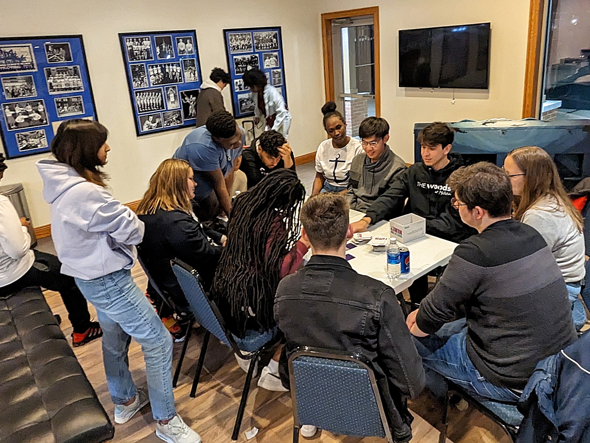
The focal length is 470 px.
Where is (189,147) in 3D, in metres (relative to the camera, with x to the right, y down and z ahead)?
(-0.72, -0.50, 3.18)

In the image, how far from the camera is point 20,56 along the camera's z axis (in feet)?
14.3

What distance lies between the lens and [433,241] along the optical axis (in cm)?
243

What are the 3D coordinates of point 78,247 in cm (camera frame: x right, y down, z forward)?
(-87, 10, 185)

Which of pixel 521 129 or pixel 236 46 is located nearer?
pixel 521 129

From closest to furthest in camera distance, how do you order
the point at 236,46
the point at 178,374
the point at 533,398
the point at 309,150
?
the point at 533,398 < the point at 178,374 < the point at 236,46 < the point at 309,150

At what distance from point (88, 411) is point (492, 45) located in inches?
204

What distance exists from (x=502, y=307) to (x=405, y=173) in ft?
4.78

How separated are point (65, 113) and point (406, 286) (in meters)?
4.10

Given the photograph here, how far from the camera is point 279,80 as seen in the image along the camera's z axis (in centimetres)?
647

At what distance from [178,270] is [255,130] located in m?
4.42

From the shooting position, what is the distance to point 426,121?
19.5ft

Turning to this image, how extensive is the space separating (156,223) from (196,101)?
362 centimetres

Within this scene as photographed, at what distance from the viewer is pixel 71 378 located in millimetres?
1823

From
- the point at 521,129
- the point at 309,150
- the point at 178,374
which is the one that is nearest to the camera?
the point at 178,374

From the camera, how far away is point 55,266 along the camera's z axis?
2.83 metres

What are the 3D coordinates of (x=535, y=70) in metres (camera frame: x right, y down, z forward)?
(2.48, -1.55, 4.91)

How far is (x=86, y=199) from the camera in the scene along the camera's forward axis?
1.77m

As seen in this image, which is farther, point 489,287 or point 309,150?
point 309,150

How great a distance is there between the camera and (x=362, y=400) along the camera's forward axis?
149 centimetres

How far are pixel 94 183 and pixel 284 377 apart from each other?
1.08 meters

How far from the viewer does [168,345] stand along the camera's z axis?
6.84 feet

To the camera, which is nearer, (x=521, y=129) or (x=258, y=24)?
(x=521, y=129)
